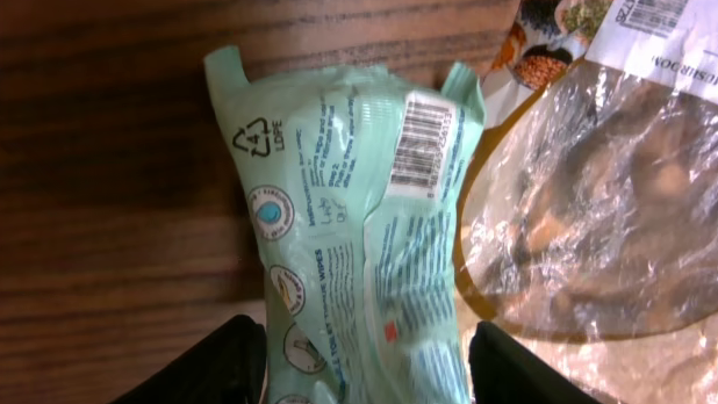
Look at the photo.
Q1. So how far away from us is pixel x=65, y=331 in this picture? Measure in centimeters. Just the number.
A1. 11.7

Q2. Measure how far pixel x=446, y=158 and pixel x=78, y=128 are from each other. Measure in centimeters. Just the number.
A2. 9.6

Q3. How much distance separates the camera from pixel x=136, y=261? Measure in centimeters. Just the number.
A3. 11.5

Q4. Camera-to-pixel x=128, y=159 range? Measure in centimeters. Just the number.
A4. 10.5

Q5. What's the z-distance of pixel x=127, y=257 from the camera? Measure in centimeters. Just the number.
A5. 11.4

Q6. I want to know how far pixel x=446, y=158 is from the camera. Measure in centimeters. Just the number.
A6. 9.2

